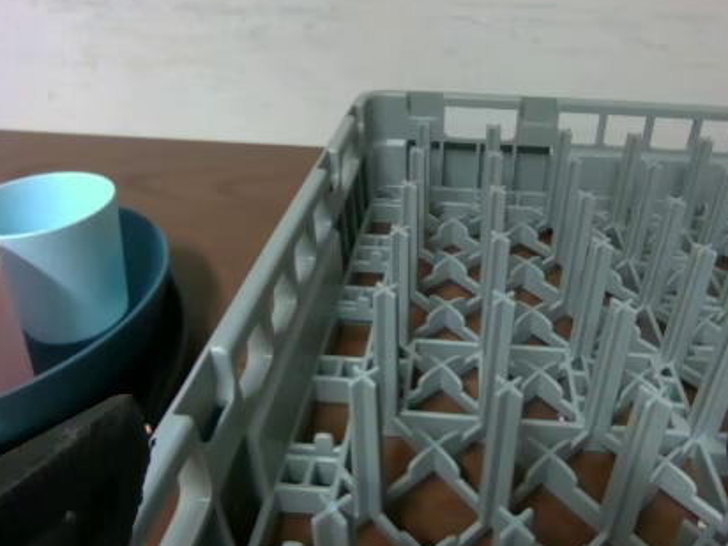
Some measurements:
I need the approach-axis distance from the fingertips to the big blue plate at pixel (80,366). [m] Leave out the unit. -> 0.148
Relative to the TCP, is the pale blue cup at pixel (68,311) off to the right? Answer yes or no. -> no
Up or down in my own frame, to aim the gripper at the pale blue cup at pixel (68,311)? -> down
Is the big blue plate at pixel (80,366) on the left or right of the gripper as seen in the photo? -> left
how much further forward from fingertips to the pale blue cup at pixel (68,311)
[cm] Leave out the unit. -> 20.7
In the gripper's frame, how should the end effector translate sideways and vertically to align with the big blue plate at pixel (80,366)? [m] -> 0.172 left, then 0.100 down
